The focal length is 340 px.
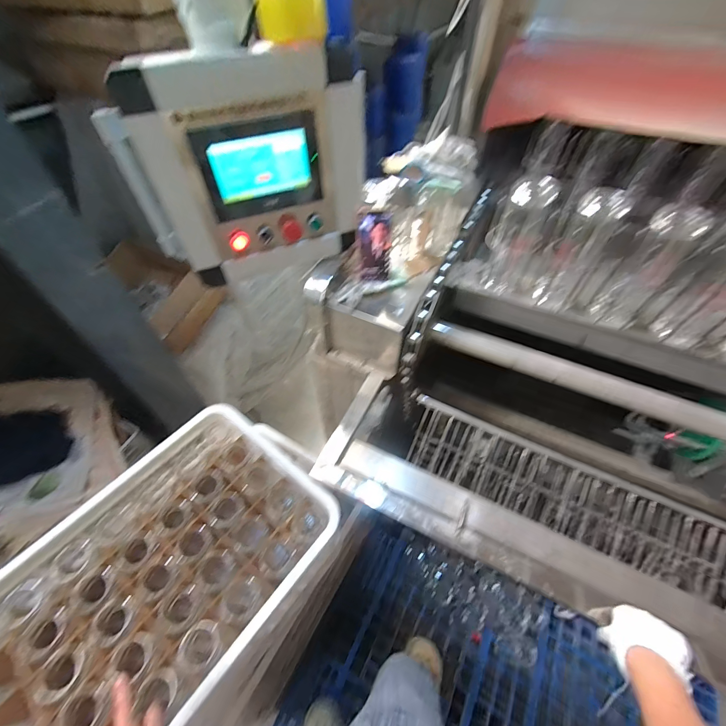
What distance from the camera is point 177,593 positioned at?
0.630 metres

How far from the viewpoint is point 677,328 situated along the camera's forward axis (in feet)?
2.081

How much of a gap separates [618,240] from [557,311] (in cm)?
15.7

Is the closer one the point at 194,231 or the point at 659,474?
the point at 194,231

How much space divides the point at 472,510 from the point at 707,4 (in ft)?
3.985

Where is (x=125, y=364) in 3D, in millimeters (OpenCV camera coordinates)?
(-1005, 6, 1421)

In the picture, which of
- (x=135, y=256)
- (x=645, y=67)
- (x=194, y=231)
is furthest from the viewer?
(x=135, y=256)

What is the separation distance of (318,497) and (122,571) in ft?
1.273

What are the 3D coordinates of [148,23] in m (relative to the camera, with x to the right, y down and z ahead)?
(-0.639, -1.013, 0.991)

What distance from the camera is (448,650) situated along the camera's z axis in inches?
46.26

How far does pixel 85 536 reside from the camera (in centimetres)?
68.3

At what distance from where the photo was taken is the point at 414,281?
81.3 cm

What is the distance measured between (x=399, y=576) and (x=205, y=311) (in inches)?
53.91

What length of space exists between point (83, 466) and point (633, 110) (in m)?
2.153

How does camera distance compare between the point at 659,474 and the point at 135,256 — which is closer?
the point at 659,474

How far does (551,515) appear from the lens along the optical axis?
31.75 inches

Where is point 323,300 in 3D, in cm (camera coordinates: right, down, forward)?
(-8.9, -14.0, 75.1)

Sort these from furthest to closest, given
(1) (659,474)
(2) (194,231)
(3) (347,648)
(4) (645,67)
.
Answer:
(3) (347,648), (1) (659,474), (4) (645,67), (2) (194,231)

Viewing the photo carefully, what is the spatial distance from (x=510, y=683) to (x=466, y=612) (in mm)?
261

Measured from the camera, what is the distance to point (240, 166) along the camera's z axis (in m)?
0.555

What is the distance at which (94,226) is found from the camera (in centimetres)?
149.2

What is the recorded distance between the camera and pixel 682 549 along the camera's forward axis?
2.446 feet

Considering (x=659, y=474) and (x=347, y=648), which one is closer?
(x=659, y=474)
